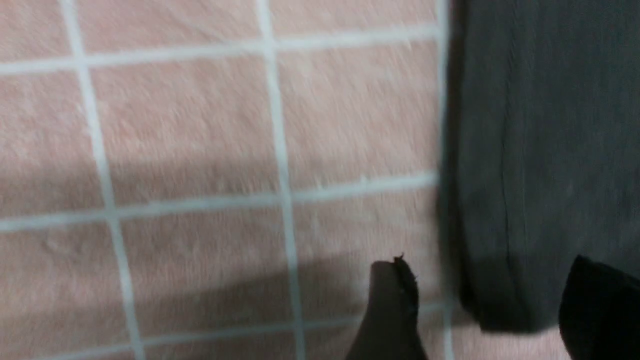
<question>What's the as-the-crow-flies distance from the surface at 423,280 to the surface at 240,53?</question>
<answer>Around 9.0 cm.</answer>
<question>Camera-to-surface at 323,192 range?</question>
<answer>Around 13.5 cm.</answer>
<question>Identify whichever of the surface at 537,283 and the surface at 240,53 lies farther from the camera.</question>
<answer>The surface at 537,283.</answer>
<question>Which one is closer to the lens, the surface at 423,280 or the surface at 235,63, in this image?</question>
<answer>The surface at 235,63.</answer>
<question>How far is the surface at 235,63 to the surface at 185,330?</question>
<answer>Around 8.2 cm.</answer>
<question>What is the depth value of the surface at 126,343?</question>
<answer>Around 13.8 cm.</answer>
